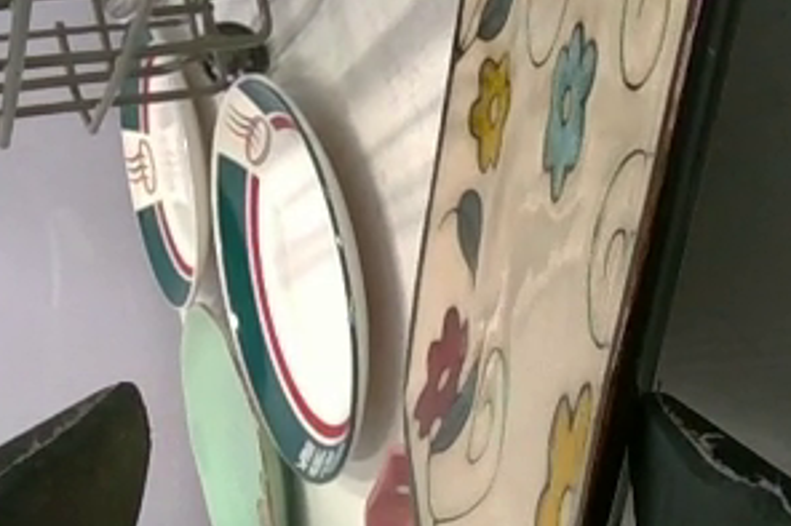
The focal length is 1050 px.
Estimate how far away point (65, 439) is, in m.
0.119
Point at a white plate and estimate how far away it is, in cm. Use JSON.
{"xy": [284, 233], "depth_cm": 54.6}
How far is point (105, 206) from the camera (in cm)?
86.3
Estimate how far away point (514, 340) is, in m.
0.214
